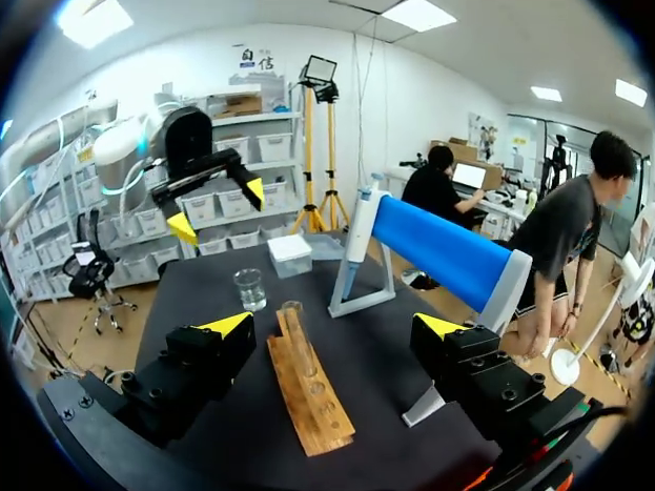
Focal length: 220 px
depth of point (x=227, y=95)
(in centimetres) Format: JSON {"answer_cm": 142.7}
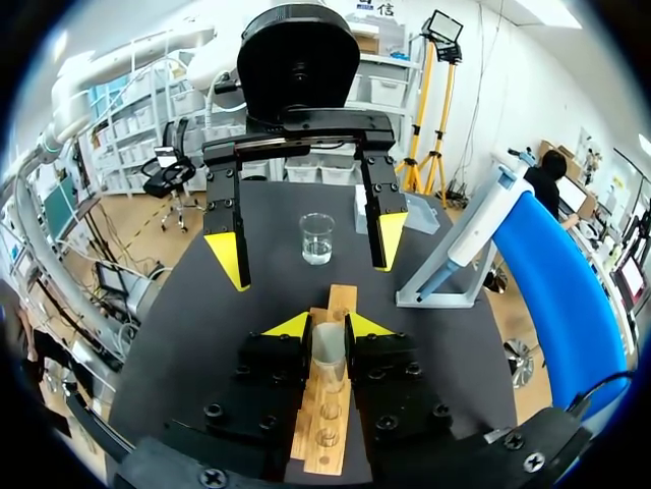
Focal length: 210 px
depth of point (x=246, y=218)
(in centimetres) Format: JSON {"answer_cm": 53.7}
